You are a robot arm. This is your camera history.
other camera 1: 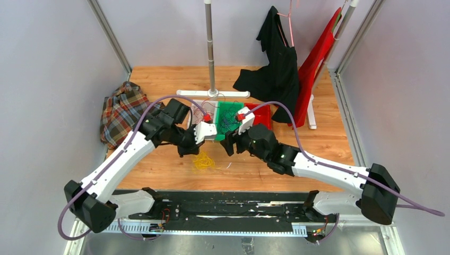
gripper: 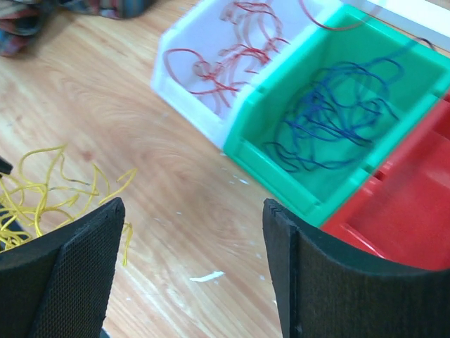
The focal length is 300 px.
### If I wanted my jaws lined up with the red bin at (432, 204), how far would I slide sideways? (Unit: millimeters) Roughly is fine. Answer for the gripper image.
224 millimeters right

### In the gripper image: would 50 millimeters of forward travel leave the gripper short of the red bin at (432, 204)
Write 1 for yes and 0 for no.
1

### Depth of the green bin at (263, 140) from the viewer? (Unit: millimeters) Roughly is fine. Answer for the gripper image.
about 337 millimeters

